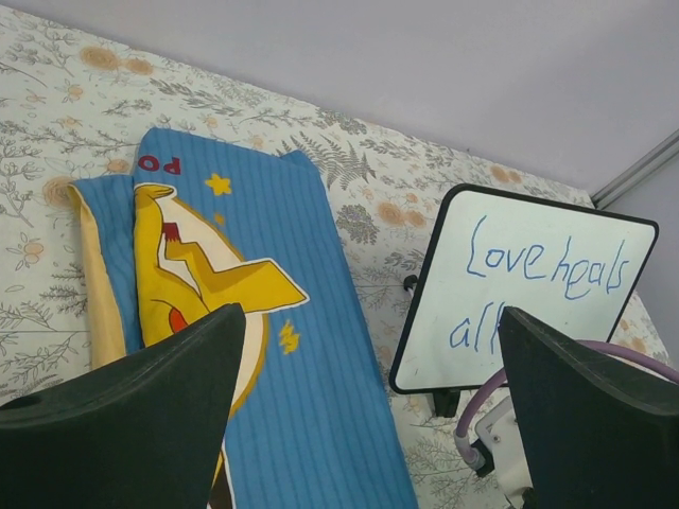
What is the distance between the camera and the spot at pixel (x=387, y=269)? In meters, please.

0.549 metres

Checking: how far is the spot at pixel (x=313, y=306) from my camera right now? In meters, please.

0.464 metres

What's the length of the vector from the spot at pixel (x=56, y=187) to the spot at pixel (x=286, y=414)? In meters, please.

0.294 metres

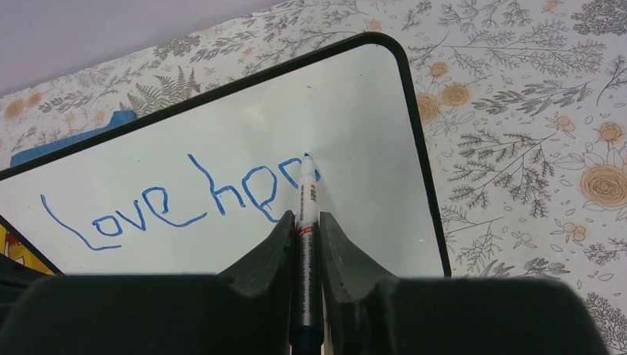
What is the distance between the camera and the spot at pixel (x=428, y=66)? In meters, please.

0.391 metres

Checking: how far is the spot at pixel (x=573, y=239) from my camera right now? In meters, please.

0.292 metres

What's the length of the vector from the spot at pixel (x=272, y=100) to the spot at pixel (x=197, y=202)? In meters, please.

0.090 metres

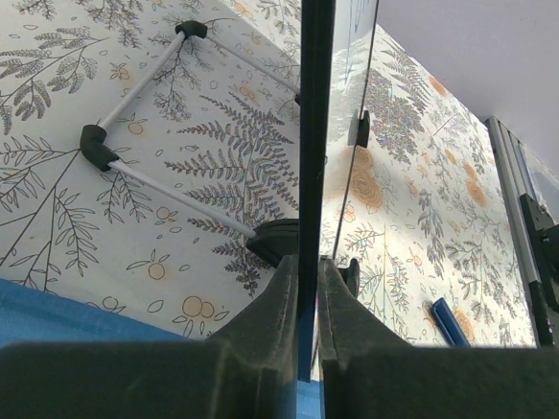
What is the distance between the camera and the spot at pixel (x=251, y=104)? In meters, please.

0.332 metres

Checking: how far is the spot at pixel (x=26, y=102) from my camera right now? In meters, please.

0.221 metres

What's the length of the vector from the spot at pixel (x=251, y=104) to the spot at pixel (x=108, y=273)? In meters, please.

0.185 metres

